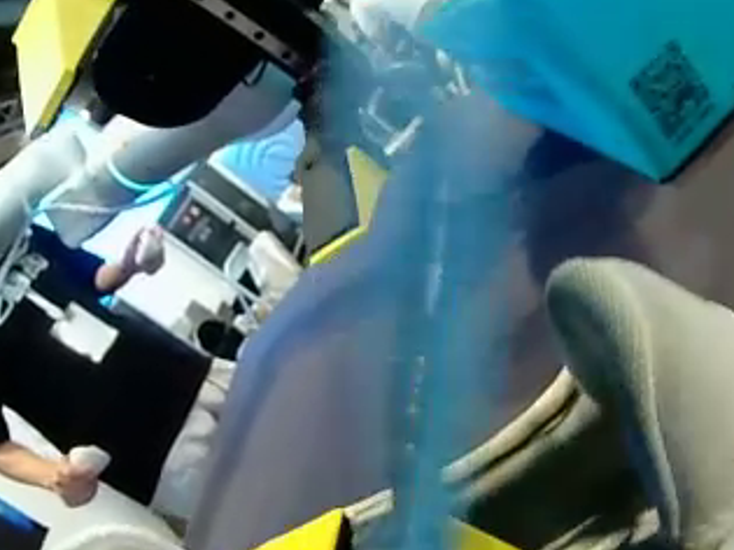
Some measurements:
Let me know the depth of the point at column 551, row 217. Answer in centimeters. Round it. Digits only.
33
What's the depth of the point at column 238, row 210 in this frame? Answer in centimeters. Round it. Digits only.
488
depth from camera for the point at column 602, row 213
Answer in centimeters. Round it. Digits only.
28
Need the camera-distance difference: the point at column 318, row 495 minus the point at column 662, row 92. Answer in centimeters. Round it. Digits only.
13
checking depth order, the point at column 131, row 455 or the point at column 269, row 441 nearer the camera?
point at column 269, row 441
